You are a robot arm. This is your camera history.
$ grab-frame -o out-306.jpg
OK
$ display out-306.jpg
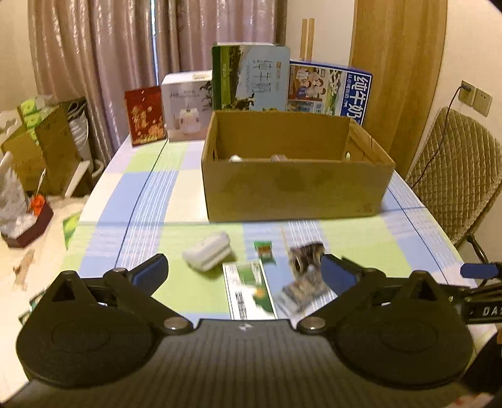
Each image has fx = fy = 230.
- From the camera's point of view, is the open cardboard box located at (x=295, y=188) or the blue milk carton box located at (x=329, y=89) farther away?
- the blue milk carton box
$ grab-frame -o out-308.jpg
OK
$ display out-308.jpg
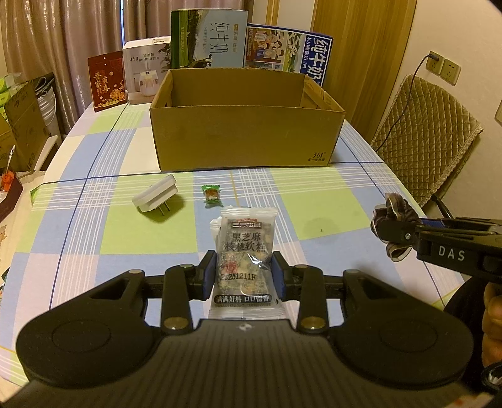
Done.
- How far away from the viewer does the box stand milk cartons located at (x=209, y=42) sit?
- 526 mm
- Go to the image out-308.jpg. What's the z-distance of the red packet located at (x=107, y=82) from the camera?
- 528 mm
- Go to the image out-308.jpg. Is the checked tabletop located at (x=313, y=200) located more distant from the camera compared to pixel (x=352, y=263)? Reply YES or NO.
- YES
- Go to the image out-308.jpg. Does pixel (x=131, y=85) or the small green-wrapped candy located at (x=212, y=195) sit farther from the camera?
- pixel (x=131, y=85)
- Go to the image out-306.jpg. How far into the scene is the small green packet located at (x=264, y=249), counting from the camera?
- 369 mm
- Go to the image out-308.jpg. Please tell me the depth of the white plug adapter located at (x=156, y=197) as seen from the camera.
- 317 mm
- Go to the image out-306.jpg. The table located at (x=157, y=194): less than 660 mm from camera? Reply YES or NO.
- YES
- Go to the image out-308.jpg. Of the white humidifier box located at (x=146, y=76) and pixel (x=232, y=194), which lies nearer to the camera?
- pixel (x=232, y=194)
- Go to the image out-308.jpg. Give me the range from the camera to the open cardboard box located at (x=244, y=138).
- 393 mm
